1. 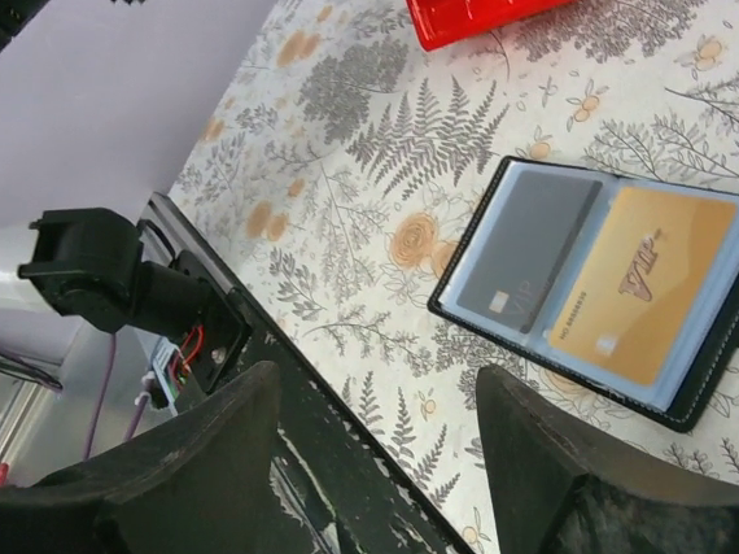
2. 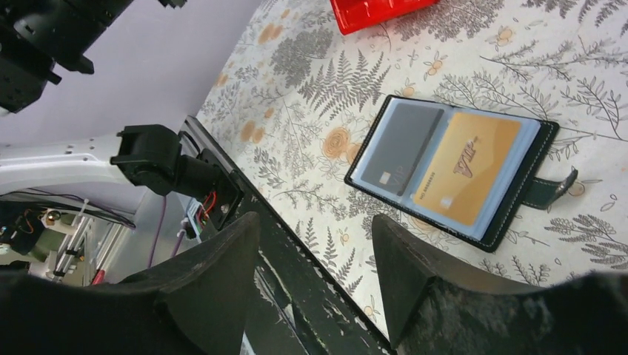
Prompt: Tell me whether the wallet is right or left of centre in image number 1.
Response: right

